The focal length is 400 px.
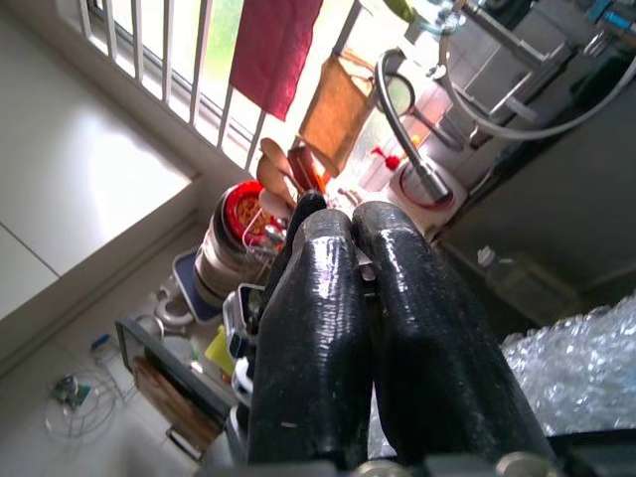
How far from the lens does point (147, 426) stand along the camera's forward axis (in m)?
1.038

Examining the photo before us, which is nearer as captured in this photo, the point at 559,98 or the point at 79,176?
the point at 559,98

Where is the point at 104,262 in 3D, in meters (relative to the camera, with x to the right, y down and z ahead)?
(-0.560, 0.078, 1.031)

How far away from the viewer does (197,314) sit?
1119mm

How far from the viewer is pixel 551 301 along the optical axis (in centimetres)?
57.5

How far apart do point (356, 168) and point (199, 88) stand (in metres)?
0.443

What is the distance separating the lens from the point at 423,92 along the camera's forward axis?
2.095ft

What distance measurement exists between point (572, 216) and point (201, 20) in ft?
2.553

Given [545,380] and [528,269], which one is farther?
[528,269]

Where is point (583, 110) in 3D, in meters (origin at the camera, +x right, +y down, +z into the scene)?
(0.311, -0.142, 0.447)

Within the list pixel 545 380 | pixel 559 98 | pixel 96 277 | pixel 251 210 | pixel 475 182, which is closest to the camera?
pixel 545 380

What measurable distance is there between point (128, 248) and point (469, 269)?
0.891 metres

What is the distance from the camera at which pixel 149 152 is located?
3.614 ft

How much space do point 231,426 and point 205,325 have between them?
37.97 inches

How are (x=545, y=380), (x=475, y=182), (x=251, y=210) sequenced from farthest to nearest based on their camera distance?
(x=251, y=210)
(x=475, y=182)
(x=545, y=380)

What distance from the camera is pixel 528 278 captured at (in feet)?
1.889

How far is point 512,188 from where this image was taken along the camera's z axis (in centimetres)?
56.1

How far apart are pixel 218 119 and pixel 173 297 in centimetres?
54.8

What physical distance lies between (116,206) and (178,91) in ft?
1.122

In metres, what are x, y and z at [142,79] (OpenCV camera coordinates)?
(-0.457, -0.407, 1.024)

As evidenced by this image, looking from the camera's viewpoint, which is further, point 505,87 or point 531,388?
point 505,87

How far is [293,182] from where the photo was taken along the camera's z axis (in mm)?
838

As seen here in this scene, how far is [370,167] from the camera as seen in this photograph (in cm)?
78.1
